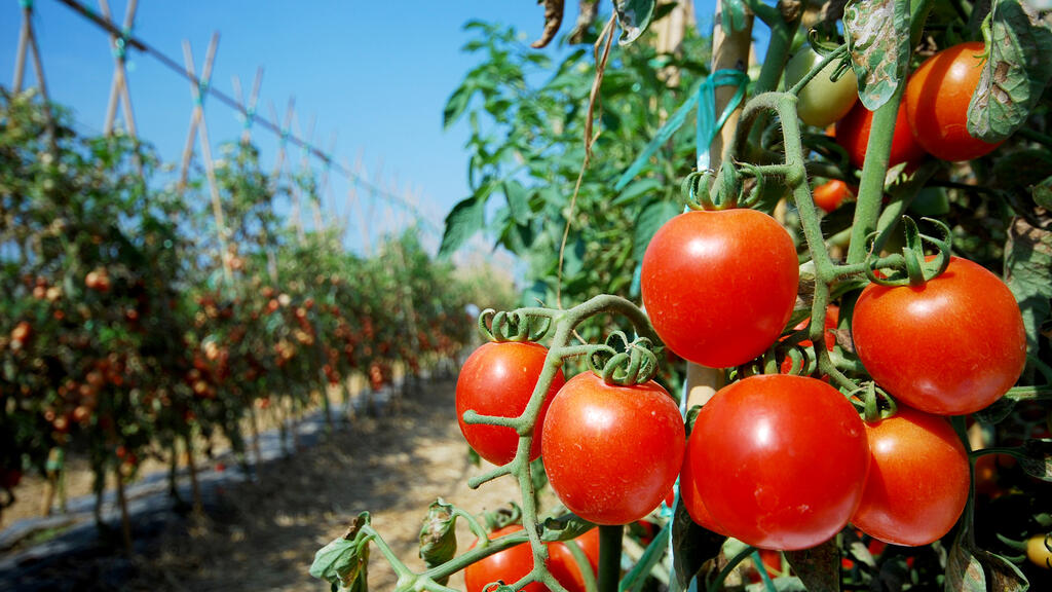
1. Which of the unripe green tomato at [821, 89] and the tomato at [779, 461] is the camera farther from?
the unripe green tomato
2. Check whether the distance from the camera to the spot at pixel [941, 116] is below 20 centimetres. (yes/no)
no
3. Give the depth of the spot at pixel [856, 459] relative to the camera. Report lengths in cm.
22.4 centimetres
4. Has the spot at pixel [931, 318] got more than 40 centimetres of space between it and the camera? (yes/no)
no
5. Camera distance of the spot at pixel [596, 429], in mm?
243 millimetres
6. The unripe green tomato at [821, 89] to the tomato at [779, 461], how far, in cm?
18.4 centimetres
